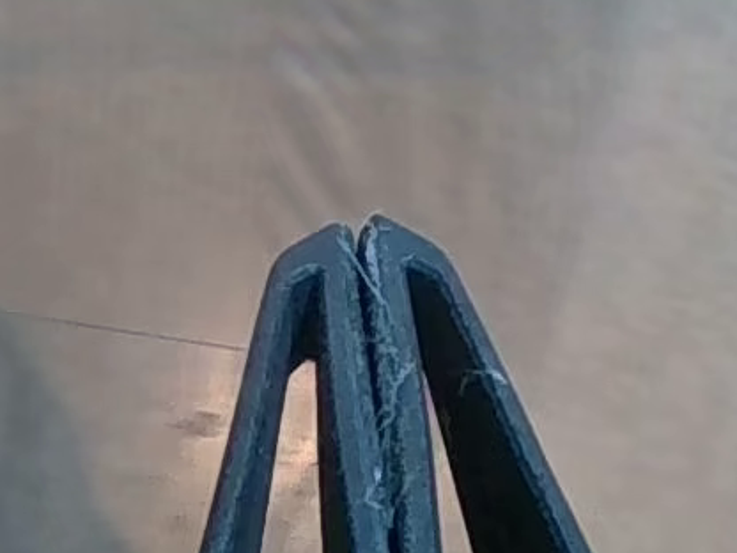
The range from the camera to pixel [78, 300] is 18.9 inches.
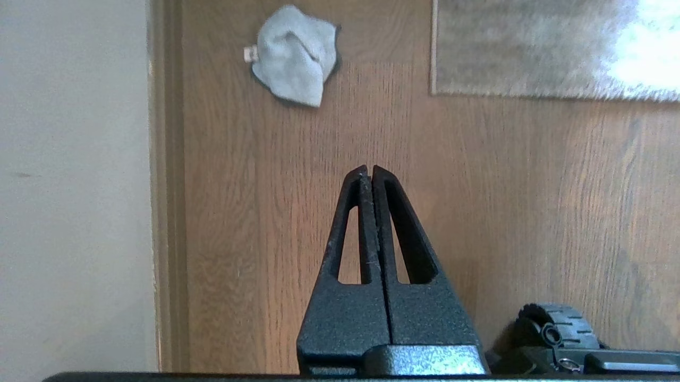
The range from the camera to pixel [432, 119] is 22.3 inches.
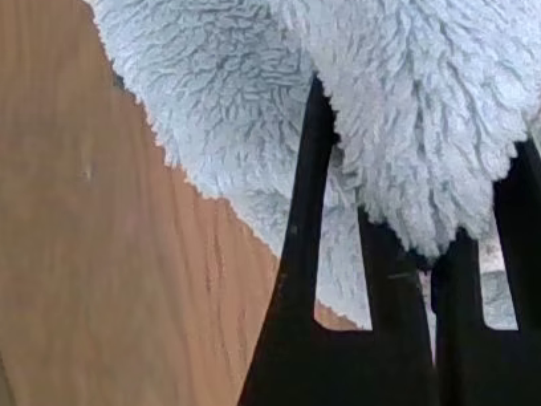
The range from the camera to pixel [182, 315] is 23.3 inches.
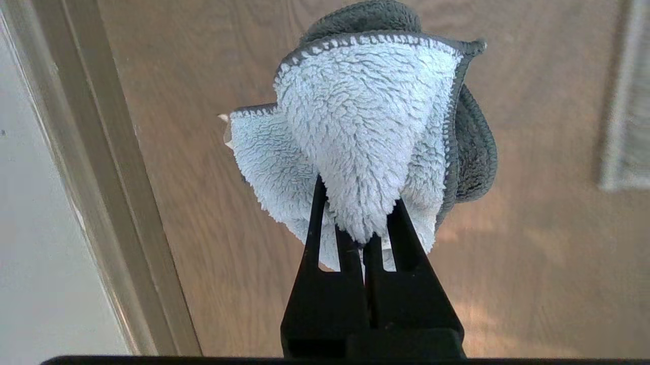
The range from the camera to pixel [505, 192] is 10.9 inches.
